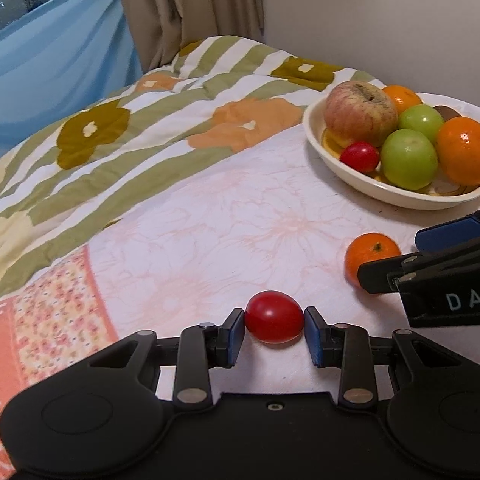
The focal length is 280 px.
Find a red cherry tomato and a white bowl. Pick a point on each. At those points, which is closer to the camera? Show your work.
Red cherry tomato: pixel (272, 315), depth ~ 14.1 cm
White bowl: pixel (384, 192), depth ~ 19.7 cm
Comparison: 14.1 < 19.7
Closer: red cherry tomato
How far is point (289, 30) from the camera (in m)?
1.012
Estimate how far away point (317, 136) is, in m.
0.250
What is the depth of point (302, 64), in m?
0.786
